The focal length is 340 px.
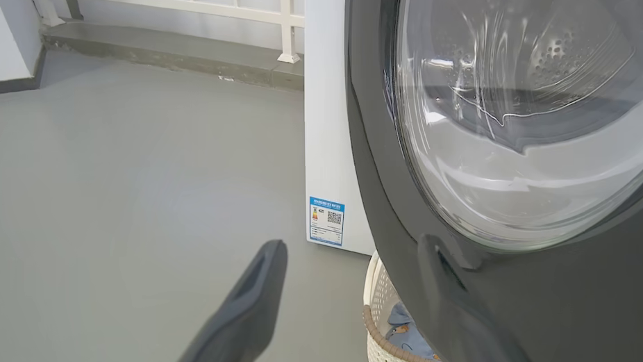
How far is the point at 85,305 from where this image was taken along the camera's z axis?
0.55 meters

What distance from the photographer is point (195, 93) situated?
1.21 metres

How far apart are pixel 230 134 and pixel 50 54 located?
3.367ft

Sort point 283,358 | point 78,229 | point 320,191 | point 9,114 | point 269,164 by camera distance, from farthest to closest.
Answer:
1. point 9,114
2. point 269,164
3. point 78,229
4. point 320,191
5. point 283,358

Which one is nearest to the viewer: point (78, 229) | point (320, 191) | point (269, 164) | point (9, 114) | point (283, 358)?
point (283, 358)

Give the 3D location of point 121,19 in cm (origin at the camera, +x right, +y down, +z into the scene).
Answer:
(-81.4, -66.0, 148.2)

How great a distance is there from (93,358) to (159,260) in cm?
17.5

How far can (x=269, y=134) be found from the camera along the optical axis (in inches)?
39.56

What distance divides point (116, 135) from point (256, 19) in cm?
59.4

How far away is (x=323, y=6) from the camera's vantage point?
1.335 ft

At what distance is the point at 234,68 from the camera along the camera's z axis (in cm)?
129.0

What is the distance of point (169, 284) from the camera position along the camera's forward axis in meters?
0.59

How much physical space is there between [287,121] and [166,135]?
0.33 meters

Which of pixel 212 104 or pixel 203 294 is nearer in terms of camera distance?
pixel 203 294

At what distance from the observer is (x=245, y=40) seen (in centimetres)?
136.3

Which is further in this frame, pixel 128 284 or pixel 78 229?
pixel 78 229

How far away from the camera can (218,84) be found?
1.28m

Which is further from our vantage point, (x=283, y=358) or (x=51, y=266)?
(x=51, y=266)

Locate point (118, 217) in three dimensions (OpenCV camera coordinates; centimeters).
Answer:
(-39.5, 7.3, 71.1)

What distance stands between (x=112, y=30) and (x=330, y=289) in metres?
1.50

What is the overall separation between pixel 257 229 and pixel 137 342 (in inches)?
10.41

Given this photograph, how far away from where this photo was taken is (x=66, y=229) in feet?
2.24

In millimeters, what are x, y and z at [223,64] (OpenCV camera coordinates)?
(-351, -423, 1292)
